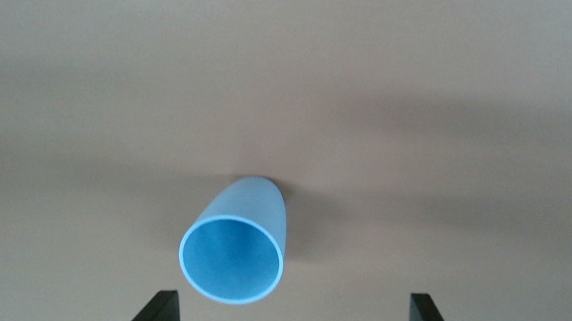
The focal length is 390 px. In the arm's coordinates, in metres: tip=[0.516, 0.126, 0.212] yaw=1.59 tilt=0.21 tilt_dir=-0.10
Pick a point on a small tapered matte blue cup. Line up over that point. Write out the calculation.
Small tapered matte blue cup: pixel (232, 249)
Spot straight below the gripper: (315, 150)
Gap right in the picture ≈ -0.076 m
Gap up in the picture ≈ -0.082 m
Picture right, in the arm's axes = (cos(yaw), sin(yaw)) = (cos(1.59), sin(1.59)) = (-0.019, 1.000)
Picture up, in the arm's axes = (-sin(yaw), cos(yaw)) = (-1.000, -0.019)
Move = gap right * picture right + gap up * picture up = -0.076 * (-0.019, 1.000) + (-0.082) * (-1.000, -0.019) = (0.083, -0.074) m
New position = tip + move = (0.516, 0.126) + (0.083, -0.074) = (0.599, 0.052) m
Distance to move = sqrt(0.083^2 + (-0.074)^2) = 0.111 m
Lined up before the move (within 0.02 m)? 0.111 >= 0.02, so no
